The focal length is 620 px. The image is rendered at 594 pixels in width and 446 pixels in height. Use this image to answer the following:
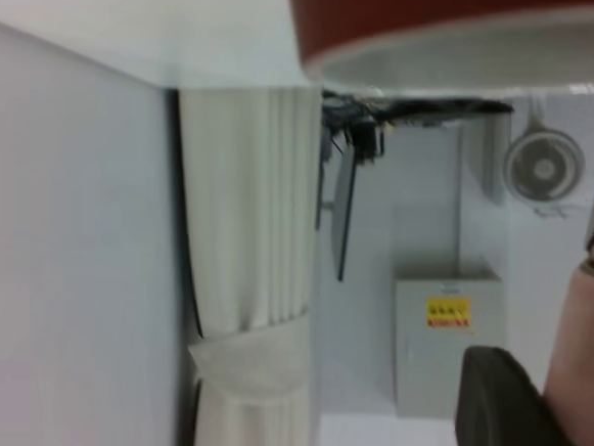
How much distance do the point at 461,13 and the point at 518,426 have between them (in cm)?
5.9

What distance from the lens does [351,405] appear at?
2.916 m

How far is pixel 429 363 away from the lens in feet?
9.089

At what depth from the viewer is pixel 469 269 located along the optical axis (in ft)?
8.950

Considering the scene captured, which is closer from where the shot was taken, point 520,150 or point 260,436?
point 260,436

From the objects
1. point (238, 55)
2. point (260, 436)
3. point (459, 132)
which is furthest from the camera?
point (459, 132)

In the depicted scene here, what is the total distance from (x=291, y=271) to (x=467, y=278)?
2064 mm

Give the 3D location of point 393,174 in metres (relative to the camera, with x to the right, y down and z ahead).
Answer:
(0.423, -0.214, 2.749)

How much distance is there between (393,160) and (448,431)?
48.80 inches

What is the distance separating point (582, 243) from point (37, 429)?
8.372ft

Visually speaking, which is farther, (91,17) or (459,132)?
(459,132)

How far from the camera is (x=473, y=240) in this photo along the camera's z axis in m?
2.710

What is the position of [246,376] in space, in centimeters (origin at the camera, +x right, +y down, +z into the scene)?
(-6.3, 19.4, 78.4)

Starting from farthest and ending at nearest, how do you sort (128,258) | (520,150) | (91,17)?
(520,150) > (128,258) > (91,17)

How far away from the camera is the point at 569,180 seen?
2115mm

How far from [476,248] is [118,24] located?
248.5 centimetres

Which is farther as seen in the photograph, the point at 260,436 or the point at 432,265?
the point at 432,265

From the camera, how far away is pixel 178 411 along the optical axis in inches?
31.57

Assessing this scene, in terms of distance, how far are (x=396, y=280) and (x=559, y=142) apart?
3.174 ft

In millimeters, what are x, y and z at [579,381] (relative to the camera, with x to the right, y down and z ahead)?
(52, 29, 118)

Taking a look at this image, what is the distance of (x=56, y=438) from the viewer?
488 millimetres

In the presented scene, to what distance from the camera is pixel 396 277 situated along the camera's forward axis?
9.178 ft

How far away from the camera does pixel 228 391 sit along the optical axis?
2.581 feet
